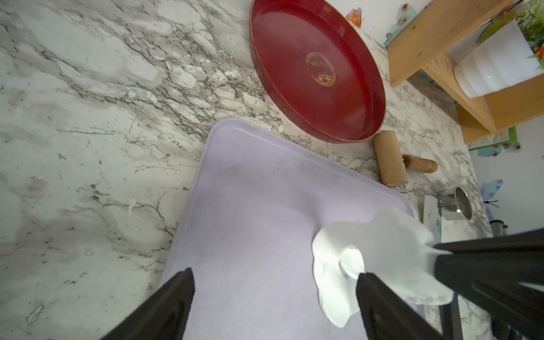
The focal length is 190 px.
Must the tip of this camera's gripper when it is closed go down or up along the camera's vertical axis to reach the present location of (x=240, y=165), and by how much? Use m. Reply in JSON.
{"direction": "up", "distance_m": 0.059}

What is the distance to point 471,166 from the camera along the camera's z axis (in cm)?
58.1

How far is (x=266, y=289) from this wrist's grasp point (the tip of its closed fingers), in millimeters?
134

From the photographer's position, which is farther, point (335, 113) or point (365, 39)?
point (365, 39)

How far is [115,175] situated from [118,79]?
0.099 metres

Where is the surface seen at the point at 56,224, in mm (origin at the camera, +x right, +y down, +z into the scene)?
(-174, 38, 152)

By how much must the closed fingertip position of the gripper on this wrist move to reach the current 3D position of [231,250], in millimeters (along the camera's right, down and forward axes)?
(-46, 26, 108)

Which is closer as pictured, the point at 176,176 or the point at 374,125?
the point at 176,176

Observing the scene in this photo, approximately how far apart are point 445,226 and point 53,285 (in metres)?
0.610

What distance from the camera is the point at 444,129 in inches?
22.30

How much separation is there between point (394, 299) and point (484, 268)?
0.140ft

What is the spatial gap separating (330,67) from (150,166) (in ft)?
1.170

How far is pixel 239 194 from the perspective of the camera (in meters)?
0.224

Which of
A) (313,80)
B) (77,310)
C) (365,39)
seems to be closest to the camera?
(77,310)

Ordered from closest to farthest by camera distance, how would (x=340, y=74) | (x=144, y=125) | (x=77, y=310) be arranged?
(x=77, y=310) < (x=144, y=125) < (x=340, y=74)

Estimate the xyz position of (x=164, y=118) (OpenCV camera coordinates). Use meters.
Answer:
(-0.122, -0.058, 0.212)

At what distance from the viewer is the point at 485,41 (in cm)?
48.8

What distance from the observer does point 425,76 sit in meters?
0.610

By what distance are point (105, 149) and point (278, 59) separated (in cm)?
26.6

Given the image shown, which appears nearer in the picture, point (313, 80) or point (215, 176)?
point (215, 176)

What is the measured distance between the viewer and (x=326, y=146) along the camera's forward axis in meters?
0.316

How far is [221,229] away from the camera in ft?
0.672

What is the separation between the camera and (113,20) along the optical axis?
0.216 metres

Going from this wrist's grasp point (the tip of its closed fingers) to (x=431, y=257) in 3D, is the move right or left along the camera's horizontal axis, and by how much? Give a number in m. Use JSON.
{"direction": "right", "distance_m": 0.078}

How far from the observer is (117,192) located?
0.574 ft

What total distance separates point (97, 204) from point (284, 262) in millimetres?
192

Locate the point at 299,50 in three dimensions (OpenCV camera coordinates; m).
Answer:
(0.045, -0.211, 0.349)
